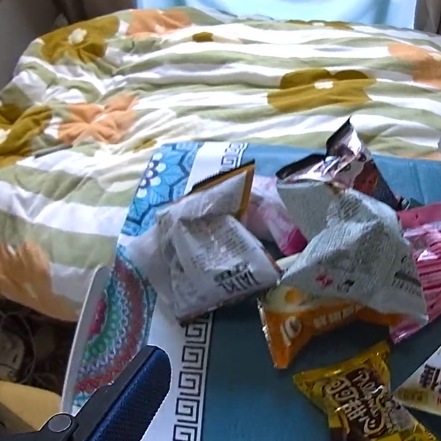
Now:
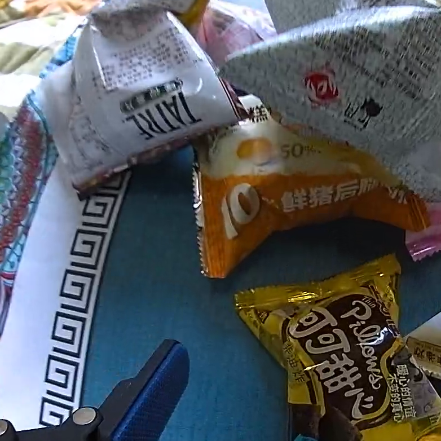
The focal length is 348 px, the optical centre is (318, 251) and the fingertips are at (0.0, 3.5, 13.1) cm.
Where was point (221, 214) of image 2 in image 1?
[280, 333]
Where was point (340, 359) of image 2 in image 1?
[354, 402]
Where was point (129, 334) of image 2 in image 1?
[230, 406]
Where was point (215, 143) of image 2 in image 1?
[270, 291]
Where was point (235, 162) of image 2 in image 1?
[284, 304]
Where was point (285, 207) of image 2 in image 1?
[316, 326]
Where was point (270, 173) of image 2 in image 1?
[305, 309]
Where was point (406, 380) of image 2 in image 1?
[391, 410]
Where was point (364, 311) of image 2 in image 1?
[365, 376]
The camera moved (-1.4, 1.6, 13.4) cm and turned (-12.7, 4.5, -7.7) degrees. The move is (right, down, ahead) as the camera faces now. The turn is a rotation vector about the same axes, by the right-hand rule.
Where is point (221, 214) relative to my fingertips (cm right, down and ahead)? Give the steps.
Same point in image 1: (280, 333)
Lens distortion: too large to triangulate
Estimated depth ≈ 15.6 cm
Right of the camera ≈ -4.5 cm
Down from the camera ≈ -1.8 cm
Offset = (right, down, depth) - fingertips = (-4.5, -1.8, 15.6) - (0.0, 3.5, 13.1) = (-4.5, -5.3, 2.5) cm
Between the fingers? no
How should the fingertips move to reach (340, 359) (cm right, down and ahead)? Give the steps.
Same point in image 1: (354, 402)
Lens distortion: too large to triangulate
Estimated depth ≈ 13.8 cm
Right of the camera = (x - centre x) * depth / focal length = (340 - 318) * 13.8 / 348 = 0.9 cm
Down from the camera = (y - centre y) * depth / focal length = (359 - 251) * 13.8 / 348 = 4.3 cm
Offset = (right, down, depth) - fingertips = (0.9, 4.3, 13.8) - (0.0, 3.5, 13.1) = (0.9, 0.8, 0.7) cm
Between the fingers? maybe
